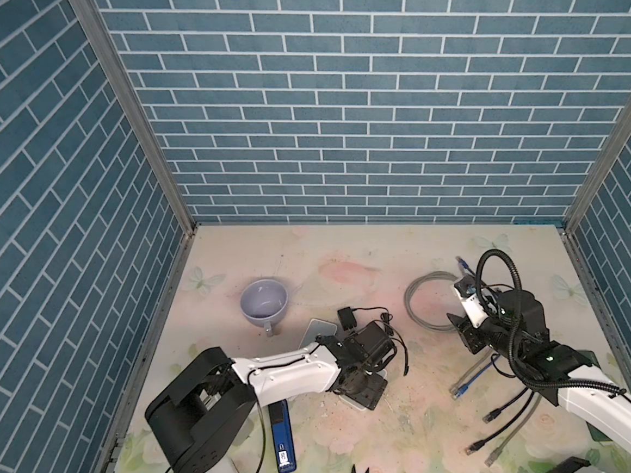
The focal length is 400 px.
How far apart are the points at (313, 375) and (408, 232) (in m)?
0.73
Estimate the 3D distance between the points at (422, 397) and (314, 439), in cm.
25.0
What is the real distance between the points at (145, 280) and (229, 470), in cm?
64.8
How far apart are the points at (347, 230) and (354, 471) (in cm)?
67.9
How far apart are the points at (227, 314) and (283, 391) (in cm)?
55.5
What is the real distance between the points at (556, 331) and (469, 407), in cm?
31.7
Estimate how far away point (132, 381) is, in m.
0.97
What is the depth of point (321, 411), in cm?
87.4
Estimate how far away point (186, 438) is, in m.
0.45
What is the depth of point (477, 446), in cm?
82.2
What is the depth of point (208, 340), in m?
0.99
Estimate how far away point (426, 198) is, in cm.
120.1
